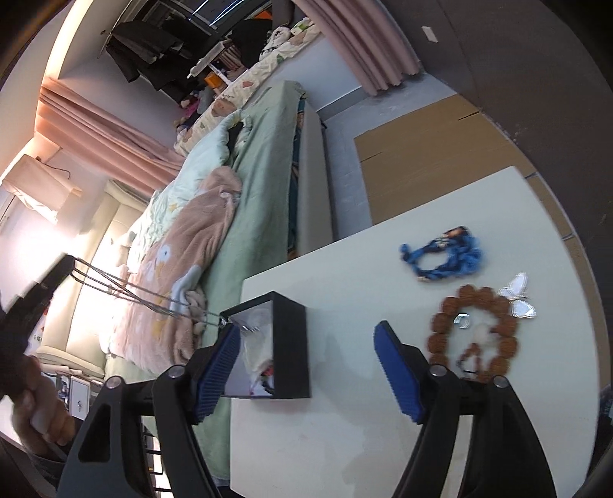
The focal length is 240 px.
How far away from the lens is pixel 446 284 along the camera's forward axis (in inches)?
7.64

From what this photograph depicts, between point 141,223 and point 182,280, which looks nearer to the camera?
point 182,280

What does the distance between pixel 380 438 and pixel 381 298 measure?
145mm

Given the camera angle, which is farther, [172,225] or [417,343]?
[172,225]

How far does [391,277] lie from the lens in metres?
0.237

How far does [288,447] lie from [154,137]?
91.03 inches

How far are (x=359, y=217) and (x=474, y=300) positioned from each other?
785 mm

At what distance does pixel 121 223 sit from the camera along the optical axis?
1829mm

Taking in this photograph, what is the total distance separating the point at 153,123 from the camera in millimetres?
1560

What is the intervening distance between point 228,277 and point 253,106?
122.1 cm

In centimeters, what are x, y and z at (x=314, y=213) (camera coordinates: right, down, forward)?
(2.6, -15.6, 74.8)

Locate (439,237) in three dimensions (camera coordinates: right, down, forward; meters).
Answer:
(0.132, -0.025, 0.207)

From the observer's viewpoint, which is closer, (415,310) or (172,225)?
(415,310)

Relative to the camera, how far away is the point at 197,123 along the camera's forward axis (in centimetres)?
147.7

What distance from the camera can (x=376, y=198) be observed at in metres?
0.892

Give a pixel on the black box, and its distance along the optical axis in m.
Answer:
(289,345), 0.239 m

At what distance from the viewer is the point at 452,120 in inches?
30.56

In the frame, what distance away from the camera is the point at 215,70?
1.180 m
